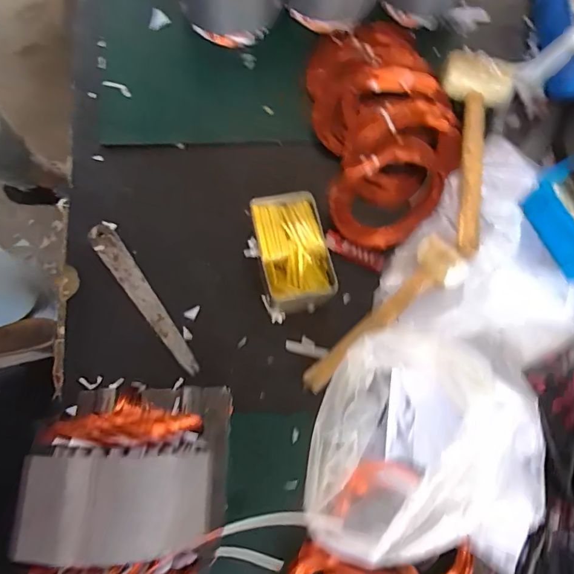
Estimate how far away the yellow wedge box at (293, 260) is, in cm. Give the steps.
Opposite edges: (281, 194), (309, 310)
Real size: about 15.2 cm
Size in the image = sqrt((309 - 281)^2 + (310 - 194)^2) = 119 px
Focal length: about 460 px
Distance = focal length * real size / size in the image = 460 * 15.2 / 119 = 58.8 cm
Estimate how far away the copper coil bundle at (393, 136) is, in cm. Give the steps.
Opposite edges: (365, 23), (406, 238)
Real size: about 31.9 cm
Size in the image = sqrt((406 - 365)^2 + (238 - 23)^2) = 219 px
Distance = focal length * real size / size in the image = 460 * 31.9 / 219 = 67.0 cm
